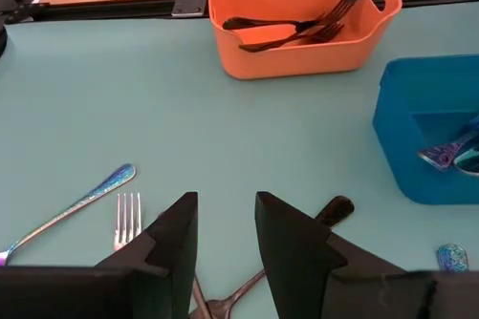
> Would a rightward sideways sweep of the gripper, in the camera's view, be the direction that could clip the dark handle?
yes
> If the gripper moved right, as seen from its wrist camera, would that carry it toward the dark handle?
yes
